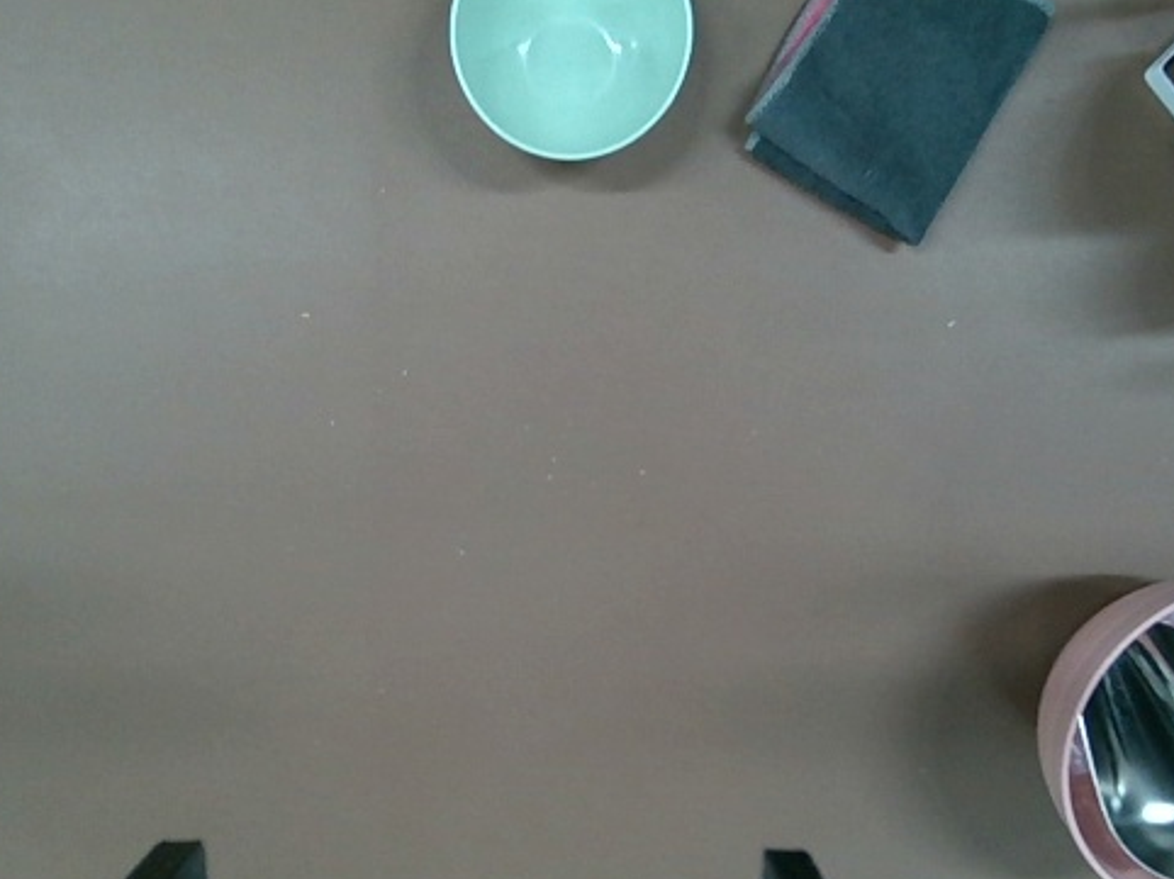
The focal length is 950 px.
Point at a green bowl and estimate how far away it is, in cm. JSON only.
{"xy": [571, 45], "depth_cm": 50.6}
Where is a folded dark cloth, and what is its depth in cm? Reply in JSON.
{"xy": [899, 74], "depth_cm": 50.2}
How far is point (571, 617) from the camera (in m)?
0.58
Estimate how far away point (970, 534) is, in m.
0.57
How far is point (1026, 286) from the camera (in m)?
0.54
